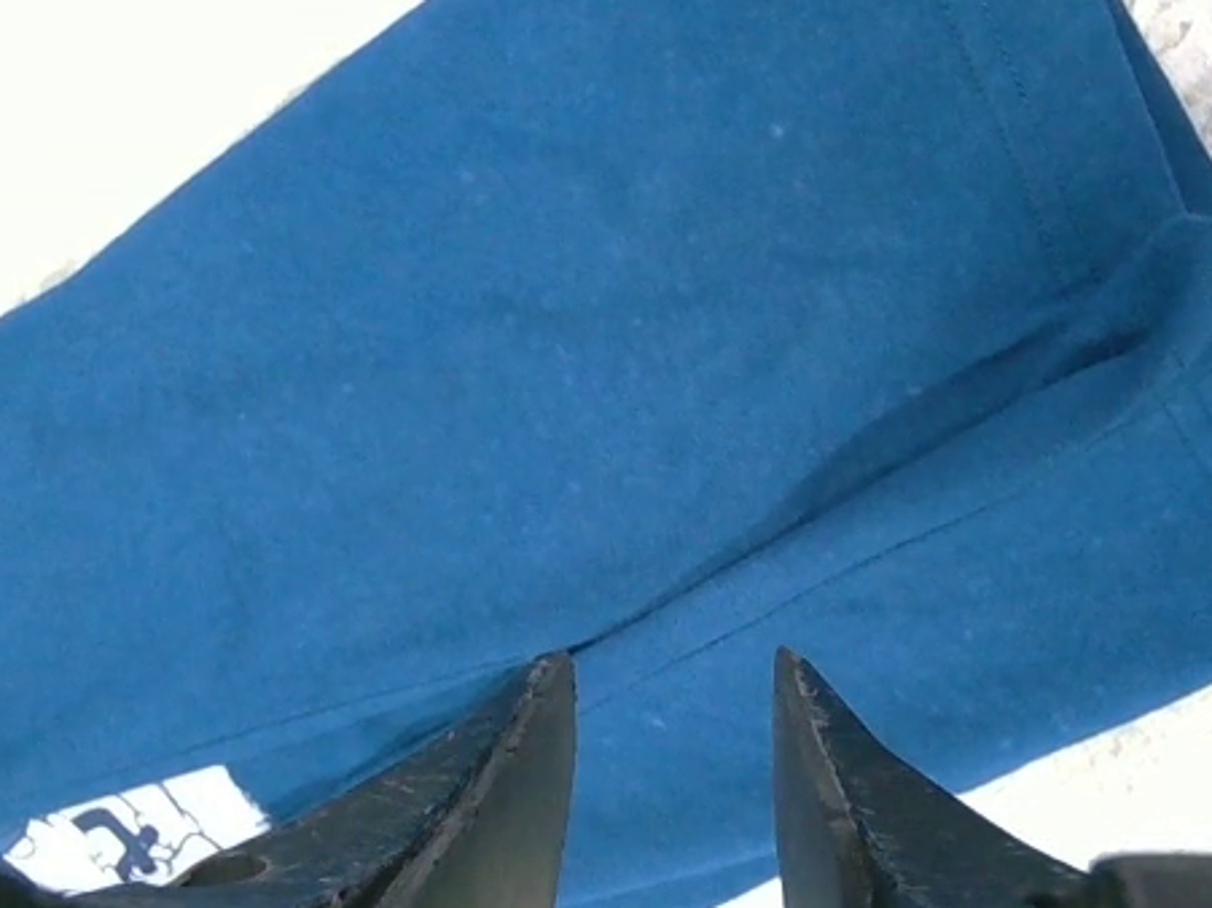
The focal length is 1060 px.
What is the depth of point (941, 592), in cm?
22.8
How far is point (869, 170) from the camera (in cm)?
20.8
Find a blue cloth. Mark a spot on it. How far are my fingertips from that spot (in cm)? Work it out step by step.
Where the fingertips would meet: at (668, 684), depth ≈ 14.9 cm
Blue cloth: at (734, 288), depth ≈ 21.9 cm
Forward = object depth − fingertip depth = 21.9 − 14.9 = 7.0 cm
Right of the fingertips ≈ 1.1 cm
Down from the fingertips ≈ -7.3 cm
Total distance = √(forward² + right² + down²) = √(7.0² + 1.1² + (-7.3)²) = 10.2 cm
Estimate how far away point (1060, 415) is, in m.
0.193
